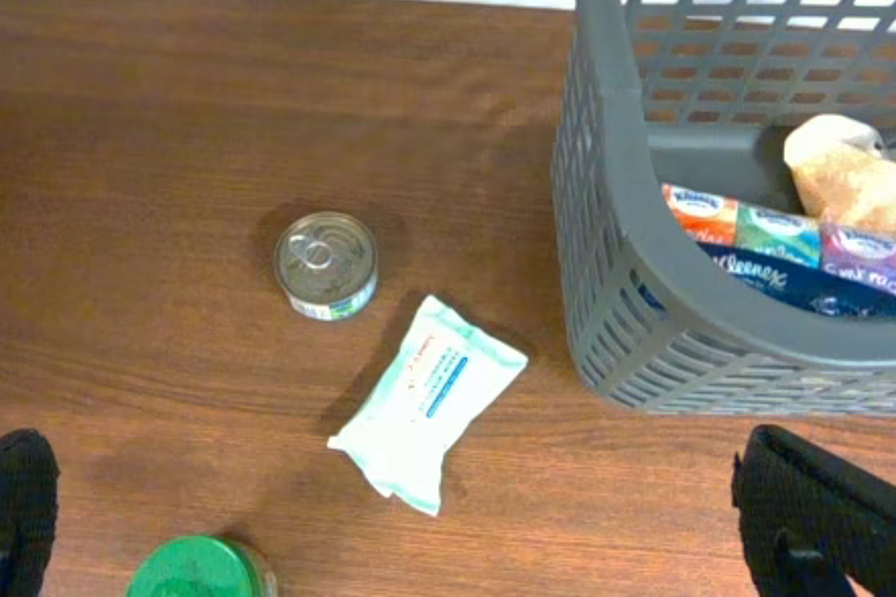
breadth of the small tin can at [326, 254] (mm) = 74
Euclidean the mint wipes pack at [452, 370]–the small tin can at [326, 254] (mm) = 124
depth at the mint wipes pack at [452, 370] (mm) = 449
